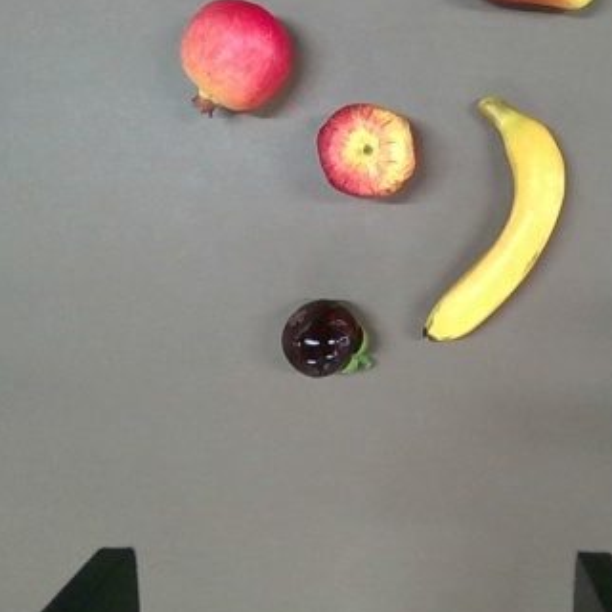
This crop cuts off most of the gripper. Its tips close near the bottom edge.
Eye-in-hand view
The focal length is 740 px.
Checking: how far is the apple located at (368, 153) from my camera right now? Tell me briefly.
Estimated at 52.7 cm.
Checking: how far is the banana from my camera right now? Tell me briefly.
Estimated at 54.4 cm.
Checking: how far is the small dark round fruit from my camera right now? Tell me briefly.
Estimated at 56.2 cm.
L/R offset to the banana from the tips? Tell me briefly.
About 11.0 cm to the right, I think.
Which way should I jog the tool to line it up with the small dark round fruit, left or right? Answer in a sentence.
Pretty sure it's left.
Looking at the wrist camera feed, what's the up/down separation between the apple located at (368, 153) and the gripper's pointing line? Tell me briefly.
14.1 cm up in the tool frame.
